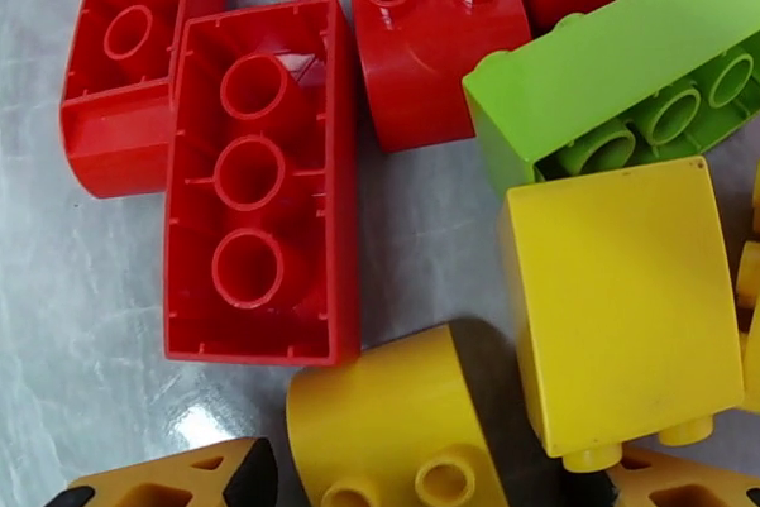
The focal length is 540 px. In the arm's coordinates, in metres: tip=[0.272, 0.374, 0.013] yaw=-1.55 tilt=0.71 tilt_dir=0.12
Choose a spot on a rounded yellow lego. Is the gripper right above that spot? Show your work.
Rounded yellow lego: pixel (407, 470)
Where the gripper would land: (427, 466)
Error right in the picture ~ -0.002 m
Error up in the picture ~ 0.003 m
Picture right, in the arm's axes = (cos(yaw), sin(yaw)) = (cos(-1.55), sin(-1.55)) = (0.021, -1.000)
Picture up, in the arm's axes = (-sin(yaw), cos(yaw)) = (1.000, 0.021)
Move = error right * picture right + error up * picture up = -0.002 * (0.021, -1.000) + 0.003 * (1.000, 0.021) = (0.003, 0.002) m
New position = tip + move = (0.272, 0.374) + (0.003, 0.002) = (0.275, 0.376) m
Distance to move = sqrt(0.003**2 + 0.002**2) = 0.004 m
Lined up (within 0.02 m)? 0.004 < 0.02, so yes
